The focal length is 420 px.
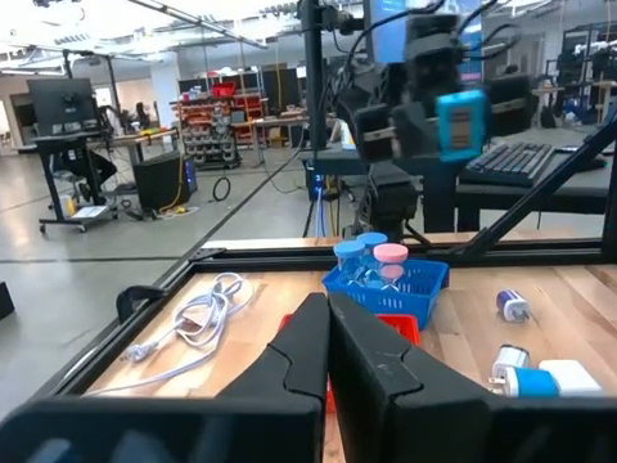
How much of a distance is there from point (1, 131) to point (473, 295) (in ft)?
21.02

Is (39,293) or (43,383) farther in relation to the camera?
(39,293)

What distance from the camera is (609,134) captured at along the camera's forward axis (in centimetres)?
62.0

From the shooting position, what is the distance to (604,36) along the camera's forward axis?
434.2 centimetres

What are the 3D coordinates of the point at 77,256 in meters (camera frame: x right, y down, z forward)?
(-1.915, 0.207, 3.346)

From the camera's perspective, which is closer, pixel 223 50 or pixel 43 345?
pixel 43 345

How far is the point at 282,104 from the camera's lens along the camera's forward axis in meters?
5.29

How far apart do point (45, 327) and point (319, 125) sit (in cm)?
212.3

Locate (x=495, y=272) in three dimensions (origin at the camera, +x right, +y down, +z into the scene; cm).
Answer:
(30.0, 6.5, 68.1)

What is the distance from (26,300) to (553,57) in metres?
5.27

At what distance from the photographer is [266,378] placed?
6.2 cm

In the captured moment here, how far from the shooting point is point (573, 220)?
911mm

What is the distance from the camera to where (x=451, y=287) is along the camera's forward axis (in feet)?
2.12

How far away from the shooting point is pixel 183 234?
3.65 meters

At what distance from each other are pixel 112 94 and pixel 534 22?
4782 mm

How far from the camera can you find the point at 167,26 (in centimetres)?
489.1

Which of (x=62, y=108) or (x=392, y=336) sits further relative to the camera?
(x=62, y=108)

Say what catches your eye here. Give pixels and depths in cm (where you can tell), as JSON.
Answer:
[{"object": "block", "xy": [462, 122], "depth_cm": 39.1}, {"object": "blue tray", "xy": [419, 291]}]
